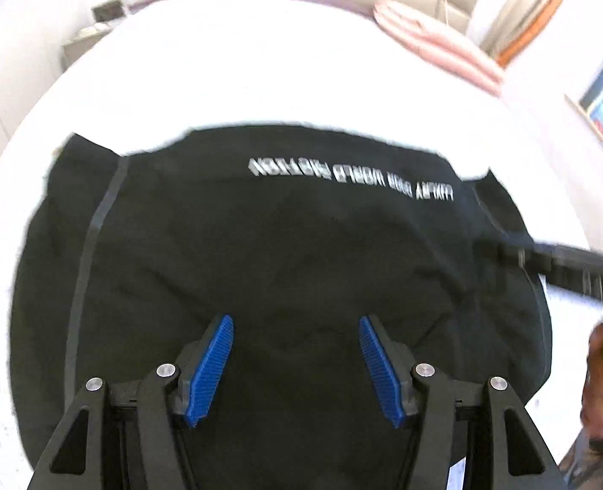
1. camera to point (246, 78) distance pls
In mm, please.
approx. 442 millimetres
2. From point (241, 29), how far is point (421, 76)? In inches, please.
approx. 24.7 inches
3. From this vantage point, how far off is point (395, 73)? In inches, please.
approx. 25.1 inches
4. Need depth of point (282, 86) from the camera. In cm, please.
approx. 44.5 centimetres
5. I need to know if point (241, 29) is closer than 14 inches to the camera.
nope
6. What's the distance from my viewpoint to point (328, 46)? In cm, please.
approx. 62.9 centimetres
